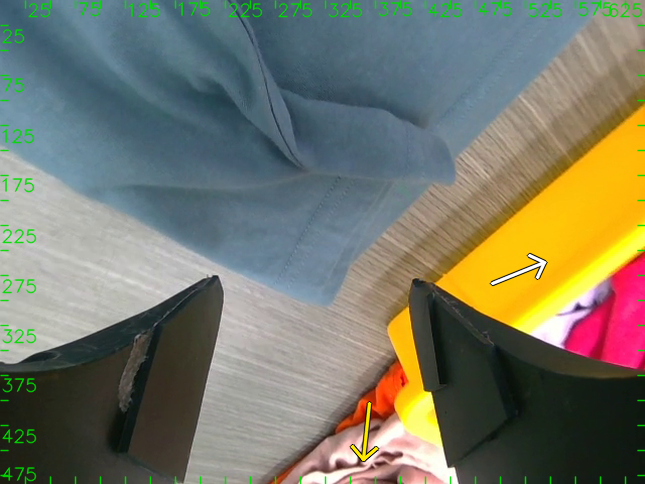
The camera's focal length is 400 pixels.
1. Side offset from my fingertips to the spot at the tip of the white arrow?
10 cm to the right, approximately.
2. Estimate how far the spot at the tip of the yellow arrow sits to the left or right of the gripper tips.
Just about 3 cm to the right.
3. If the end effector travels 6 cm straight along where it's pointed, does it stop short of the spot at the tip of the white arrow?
no
